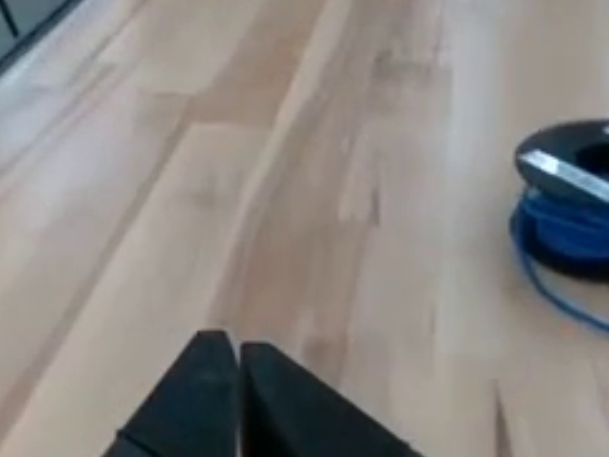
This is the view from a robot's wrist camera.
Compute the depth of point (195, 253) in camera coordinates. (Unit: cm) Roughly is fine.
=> ~34 centimetres
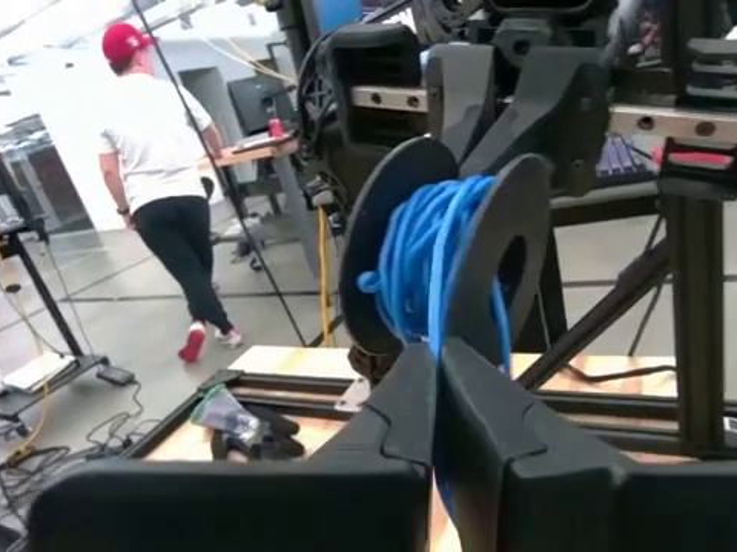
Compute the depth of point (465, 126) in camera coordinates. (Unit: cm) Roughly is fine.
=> ~19 centimetres
